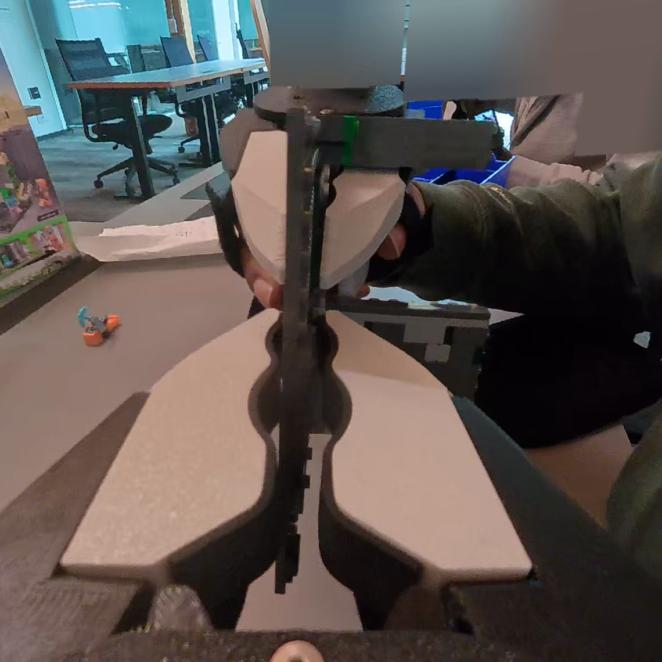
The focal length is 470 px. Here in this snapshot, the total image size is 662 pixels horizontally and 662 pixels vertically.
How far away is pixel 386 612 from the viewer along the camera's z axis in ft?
0.231

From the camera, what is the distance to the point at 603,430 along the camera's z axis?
0.340 meters

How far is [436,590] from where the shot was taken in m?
0.061

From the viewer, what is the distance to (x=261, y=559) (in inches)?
2.90

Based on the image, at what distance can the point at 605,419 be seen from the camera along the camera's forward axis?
340mm

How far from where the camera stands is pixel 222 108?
4384mm

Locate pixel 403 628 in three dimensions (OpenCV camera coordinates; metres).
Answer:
(0.008, 0.036, 0.056)

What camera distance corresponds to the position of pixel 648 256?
0.344 m

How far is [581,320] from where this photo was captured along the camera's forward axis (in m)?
0.407

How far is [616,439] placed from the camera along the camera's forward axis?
0.332 metres

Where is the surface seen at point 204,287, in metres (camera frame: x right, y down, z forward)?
(-0.153, -0.048, 0.549)
